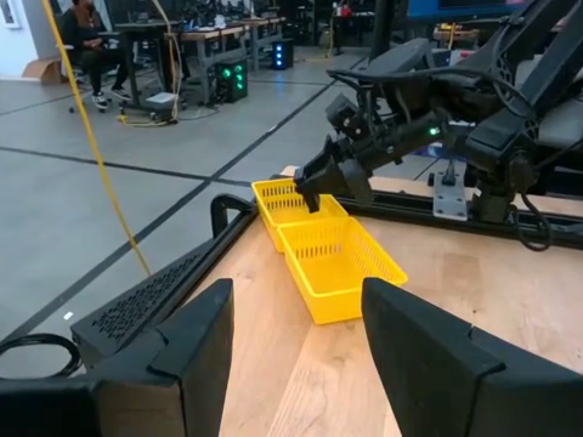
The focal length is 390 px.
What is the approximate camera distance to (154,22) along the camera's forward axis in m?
4.07

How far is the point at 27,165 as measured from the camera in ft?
10.35

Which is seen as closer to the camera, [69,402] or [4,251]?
[69,402]

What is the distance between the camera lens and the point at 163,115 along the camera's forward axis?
418.9 cm

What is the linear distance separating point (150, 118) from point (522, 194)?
430.4cm

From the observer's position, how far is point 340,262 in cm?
56.6

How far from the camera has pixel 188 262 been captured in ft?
1.83

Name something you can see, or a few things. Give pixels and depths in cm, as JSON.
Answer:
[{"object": "yellow bin", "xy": [330, 248], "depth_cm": 57.3}]

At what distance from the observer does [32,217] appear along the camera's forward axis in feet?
7.84

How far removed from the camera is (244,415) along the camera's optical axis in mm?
353

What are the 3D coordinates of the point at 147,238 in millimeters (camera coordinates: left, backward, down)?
(825, -2189, 115)

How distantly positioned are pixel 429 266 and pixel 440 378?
1.697 feet

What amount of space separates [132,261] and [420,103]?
1845 mm

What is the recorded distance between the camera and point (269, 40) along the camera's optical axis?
579.2 centimetres

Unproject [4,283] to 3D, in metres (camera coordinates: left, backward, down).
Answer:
(1.419, -1.816, 0.321)

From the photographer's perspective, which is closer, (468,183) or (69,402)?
(69,402)

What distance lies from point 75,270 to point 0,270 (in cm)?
40.0

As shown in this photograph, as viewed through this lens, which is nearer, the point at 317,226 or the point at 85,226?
the point at 317,226
